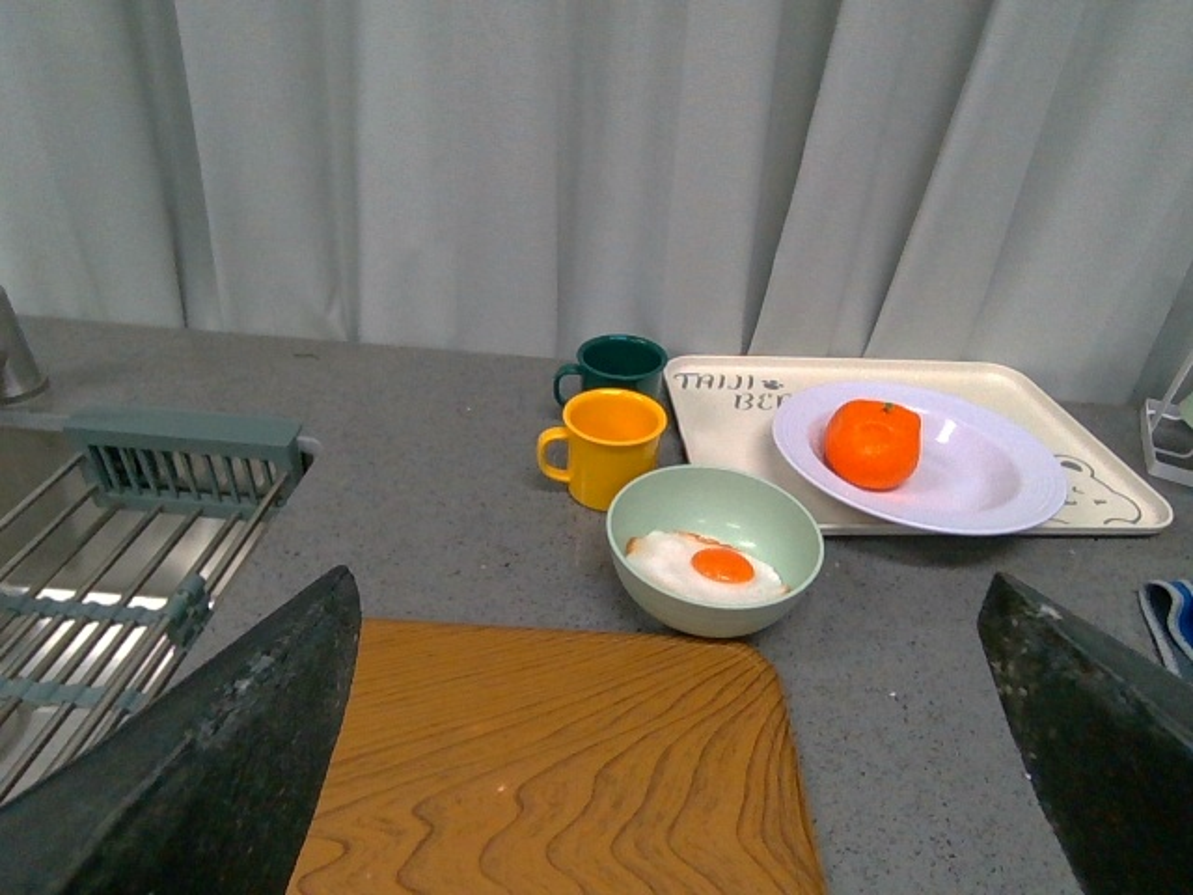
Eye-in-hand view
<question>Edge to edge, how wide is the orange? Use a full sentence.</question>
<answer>The width across the orange works out to 7.4 centimetres.</answer>
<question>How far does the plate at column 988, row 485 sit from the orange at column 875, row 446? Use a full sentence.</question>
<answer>The plate lies at a distance from the orange of about 12.0 centimetres.</answer>
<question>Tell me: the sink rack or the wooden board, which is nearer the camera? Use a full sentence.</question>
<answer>For the sink rack versus the wooden board, closer to the camera is the wooden board.</answer>
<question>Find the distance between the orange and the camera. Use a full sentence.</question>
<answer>From the viewpoint of this photo, the orange is 56.6 centimetres away.</answer>
